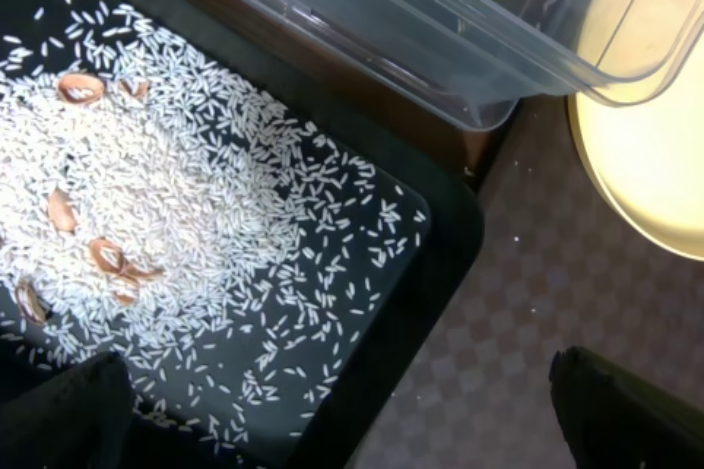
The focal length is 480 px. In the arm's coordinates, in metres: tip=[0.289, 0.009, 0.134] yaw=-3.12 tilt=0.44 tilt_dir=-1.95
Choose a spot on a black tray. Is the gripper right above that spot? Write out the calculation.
Black tray: at (387, 347)
Going straight down, the gripper lands at: (285, 260)
Gap right in the image ≈ 0.050 m
Gap up in the image ≈ -0.042 m
Image right, in the arm's axes = (cos(yaw), sin(yaw)) = (cos(-3.12), sin(-3.12)) = (-1.000, -0.022)
Image up, in the arm's axes = (-sin(yaw), cos(yaw)) = (0.022, -1.000)
Move = gap right · image right + gap up · image up = 0.050 · (-1.000, -0.022) + (-0.042) · (0.022, -1.000) = (-0.051, 0.041) m
New position = tip + move = (0.289, 0.009) + (-0.051, 0.041) = (0.238, 0.050) m
Distance to move = √((-0.051)² + 0.041²) = 0.065 m
Lined up (within 0.02 m)? 0.065 ≥ 0.02, so no
